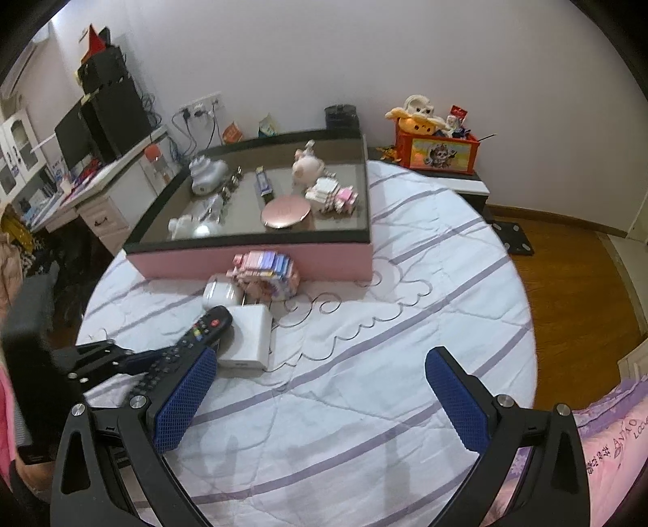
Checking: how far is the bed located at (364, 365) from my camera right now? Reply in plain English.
Measured from the camera, the bed located at (364, 365) is 17.7 centimetres away.
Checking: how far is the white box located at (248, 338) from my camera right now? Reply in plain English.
Measured from the camera, the white box located at (248, 338) is 18.6 centimetres away.
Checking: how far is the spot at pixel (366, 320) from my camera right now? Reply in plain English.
Measured from the camera, the spot at pixel (366, 320) is 20.0 centimetres away.
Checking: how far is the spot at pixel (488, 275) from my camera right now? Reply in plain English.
Measured from the camera, the spot at pixel (488, 275) is 20.5 centimetres away.
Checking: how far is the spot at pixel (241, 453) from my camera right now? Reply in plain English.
Measured from the camera, the spot at pixel (241, 453) is 14.4 centimetres away.
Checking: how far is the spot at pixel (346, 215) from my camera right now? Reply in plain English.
Measured from the camera, the spot at pixel (346, 215) is 27.8 centimetres away.
